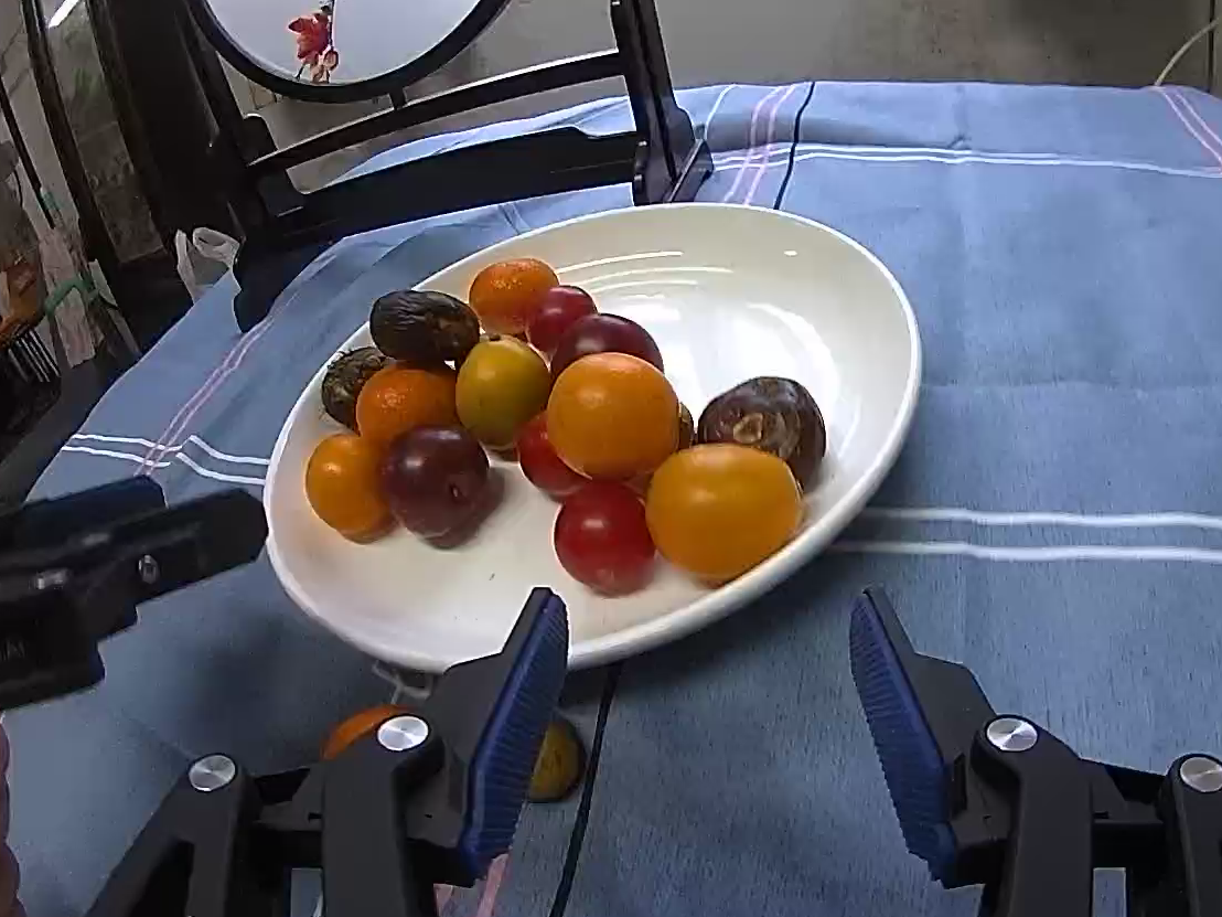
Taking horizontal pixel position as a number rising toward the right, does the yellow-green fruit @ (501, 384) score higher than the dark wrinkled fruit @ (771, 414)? no
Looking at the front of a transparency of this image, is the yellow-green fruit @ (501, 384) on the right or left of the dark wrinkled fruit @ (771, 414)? left
